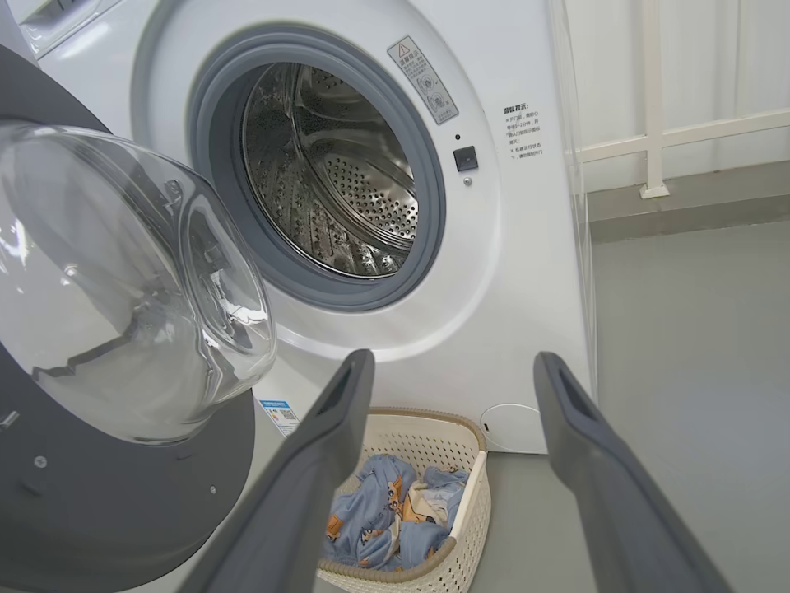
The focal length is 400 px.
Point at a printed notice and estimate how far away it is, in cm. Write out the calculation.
Pixel: (406, 54)
Endpoints: (398, 42), (450, 118)
Size in pixels = √((450 - 398)² + (118 - 42)²) = 92 px
Physical size ≈ 7.9 cm
Depth = focal length × physical size / size in pixels = 400 × 7.9 / 92 = 34.3 cm
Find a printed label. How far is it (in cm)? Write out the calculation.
Pixel: (520, 116)
Endpoints: (520, 104), (525, 158)
Size in pixels = √((525 - 520)² + (158 - 104)²) = 54 px
Physical size ≈ 4.5 cm
Depth = focal length × physical size / size in pixels = 400 × 4.5 / 54 = 33.3 cm
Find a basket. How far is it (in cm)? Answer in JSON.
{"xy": [436, 439], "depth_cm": 57.8}
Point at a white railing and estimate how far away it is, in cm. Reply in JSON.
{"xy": [659, 138], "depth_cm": 99.7}
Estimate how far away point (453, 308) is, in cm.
50.2
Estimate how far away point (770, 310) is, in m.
0.73
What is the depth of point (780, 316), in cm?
71.3
